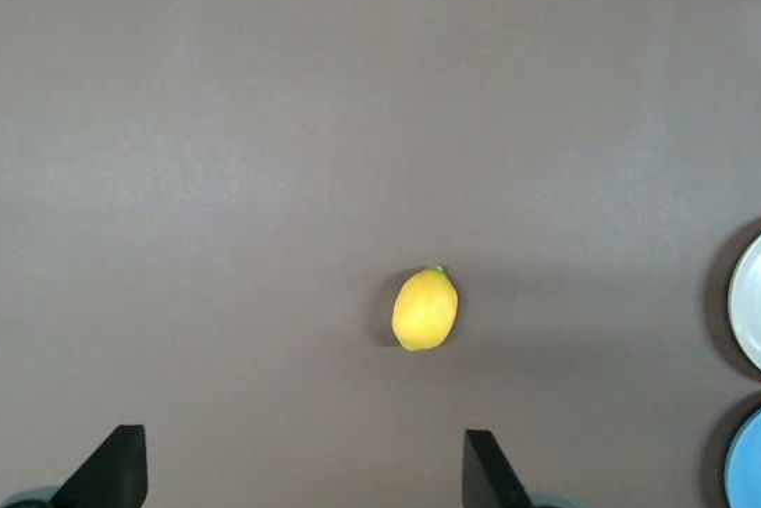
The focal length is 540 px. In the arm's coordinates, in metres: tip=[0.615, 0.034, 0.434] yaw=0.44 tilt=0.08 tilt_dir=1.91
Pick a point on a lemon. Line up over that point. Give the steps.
Lemon: at (426, 302)
Where the gripper would land: (328, 303)
Offset right in the picture ≈ 0.100 m
Offset up in the picture ≈ 0.005 m
Picture right, in the arm's axes = (cos(yaw), sin(yaw)) = (cos(0.44), sin(0.44)) = (0.905, 0.426)
Picture up, in the arm's axes = (-sin(yaw), cos(yaw)) = (-0.426, 0.905)
Move = offset right × picture right + offset up × picture up = 0.100 × (0.905, 0.426) + 0.005 × (-0.426, 0.905) = (0.088, 0.047) m
Goal = tip + move = (0.615, 0.034) + (0.088, 0.047) = (0.703, 0.081) m
Distance to move = √(0.088² + 0.047²) = 0.100 m
Lined up before the move (within 0.02 m)? 0.100 ≥ 0.02, so no
